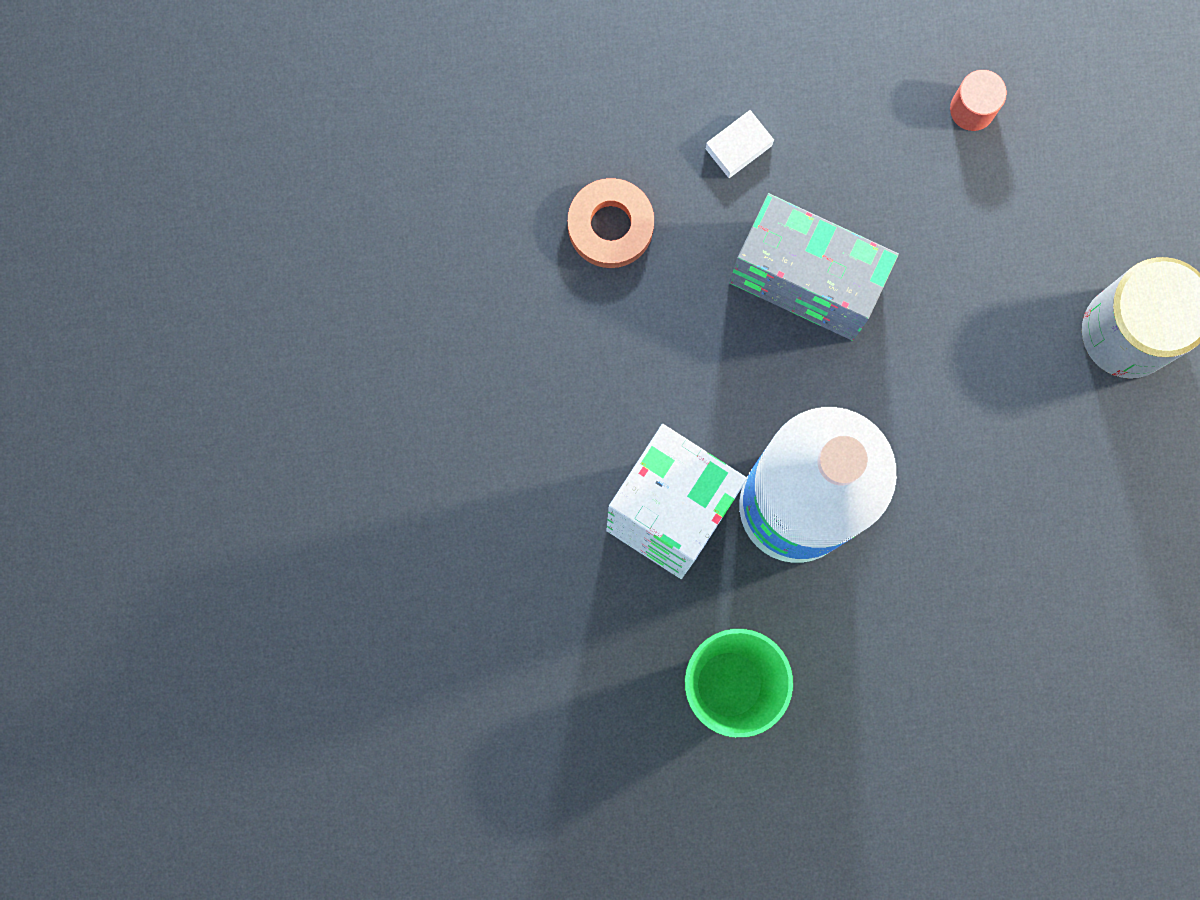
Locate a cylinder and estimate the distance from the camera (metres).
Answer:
(978, 100), 1.636 metres

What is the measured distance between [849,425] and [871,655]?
0.299m

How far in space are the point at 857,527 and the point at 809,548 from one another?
0.098 metres

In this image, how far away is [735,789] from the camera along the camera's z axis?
1619 millimetres

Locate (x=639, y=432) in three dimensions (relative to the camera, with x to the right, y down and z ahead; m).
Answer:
(0.031, -0.014, 1.652)

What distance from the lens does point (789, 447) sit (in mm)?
1394

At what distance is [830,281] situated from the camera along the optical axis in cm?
157.0

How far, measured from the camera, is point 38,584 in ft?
5.365

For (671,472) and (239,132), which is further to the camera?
(239,132)

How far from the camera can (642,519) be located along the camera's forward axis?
1436mm

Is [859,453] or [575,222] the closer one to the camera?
[859,453]

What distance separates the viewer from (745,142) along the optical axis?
5.449ft

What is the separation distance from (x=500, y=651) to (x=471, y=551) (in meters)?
0.080

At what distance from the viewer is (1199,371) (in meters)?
1.659

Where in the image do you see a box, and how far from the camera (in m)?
[812, 267], 1.571 m

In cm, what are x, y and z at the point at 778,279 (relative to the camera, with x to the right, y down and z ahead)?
(13.2, -12.6, 157.7)

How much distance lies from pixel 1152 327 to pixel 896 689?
0.333m

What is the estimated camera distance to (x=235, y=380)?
1.655 m

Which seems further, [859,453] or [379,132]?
[379,132]
